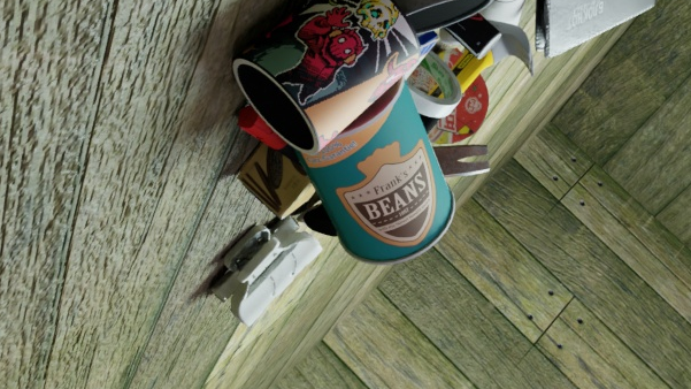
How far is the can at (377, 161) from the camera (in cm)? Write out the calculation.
Edges: (355, 120), (413, 258)
Real span across the line of sight: about 11.4 cm
Span in pixels = sqrt((413 - 355)^2 + (258 - 120)^2) = 150 px
Focal length: about 1060 px
Distance = focal length * real span / span in pixels = 1060 * 11.4 / 150 = 80.6 cm
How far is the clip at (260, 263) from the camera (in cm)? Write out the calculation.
Edges: (298, 219), (222, 300)
Real span across the line of sight: about 12.4 cm
Span in pixels = sqrt((298 - 222)^2 + (300 - 219)^2) = 111 px
Distance = focal length * real span / span in pixels = 1060 * 12.4 / 111 = 118.4 cm
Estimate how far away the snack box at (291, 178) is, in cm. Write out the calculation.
Edges: (427, 36), (278, 216)
Real span across the line of sight: about 19.9 cm
Span in pixels = sqrt((427 - 278)^2 + (216 - 36)^2) = 234 px
Distance = focal length * real span / span in pixels = 1060 * 19.9 / 234 = 90.1 cm
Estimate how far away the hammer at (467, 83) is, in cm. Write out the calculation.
Edges: (508, 22), (331, 235)
Real span across the line of sight: about 26.0 cm
Span in pixels = sqrt((508 - 331)^2 + (235 - 22)^2) = 277 px
Distance = focal length * real span / span in pixels = 1060 * 26.0 / 277 = 99.5 cm
